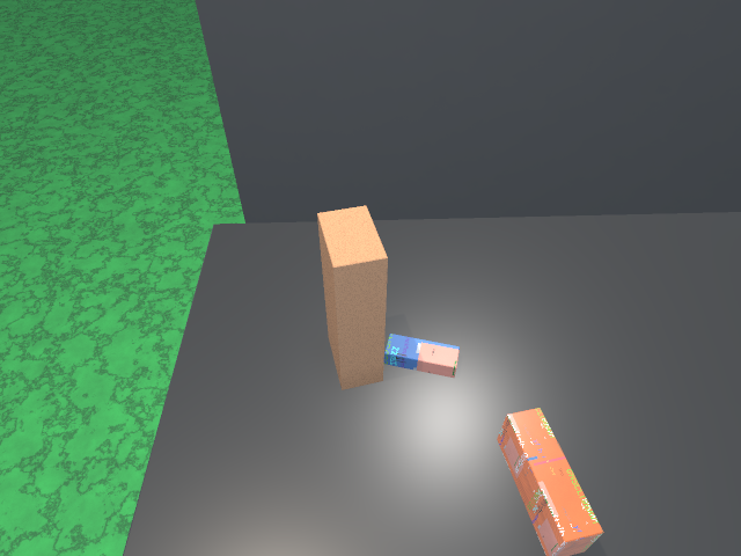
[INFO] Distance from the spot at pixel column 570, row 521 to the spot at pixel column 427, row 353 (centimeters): 24
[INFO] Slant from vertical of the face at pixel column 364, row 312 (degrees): 0
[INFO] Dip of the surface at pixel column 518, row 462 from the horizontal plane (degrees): 90
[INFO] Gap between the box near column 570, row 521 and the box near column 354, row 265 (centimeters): 15
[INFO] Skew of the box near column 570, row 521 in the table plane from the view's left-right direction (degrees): 77
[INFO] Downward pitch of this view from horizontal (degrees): 46
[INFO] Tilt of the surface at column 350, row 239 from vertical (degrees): 90
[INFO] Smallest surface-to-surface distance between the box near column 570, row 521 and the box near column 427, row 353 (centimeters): 9
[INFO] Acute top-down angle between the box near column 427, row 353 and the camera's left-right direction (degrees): 13
